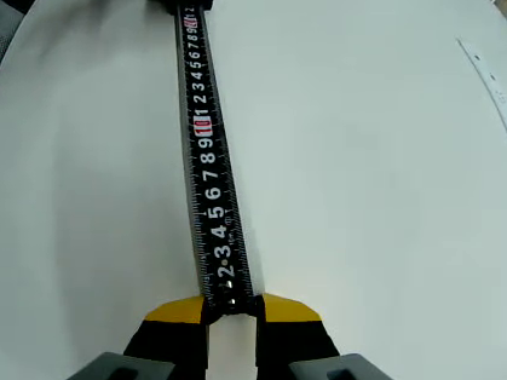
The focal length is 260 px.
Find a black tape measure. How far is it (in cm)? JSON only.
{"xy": [218, 232], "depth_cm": 11.6}
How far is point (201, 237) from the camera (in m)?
0.115
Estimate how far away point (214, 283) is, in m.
0.107
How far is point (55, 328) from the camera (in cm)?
11.5
